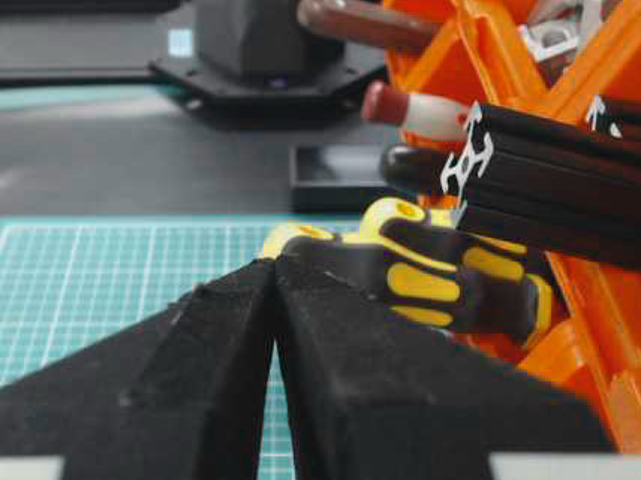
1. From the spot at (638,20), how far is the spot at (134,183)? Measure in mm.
487 mm
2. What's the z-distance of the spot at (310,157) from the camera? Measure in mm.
667 mm
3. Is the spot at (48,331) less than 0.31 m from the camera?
nope
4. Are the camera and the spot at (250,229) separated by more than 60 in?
nope
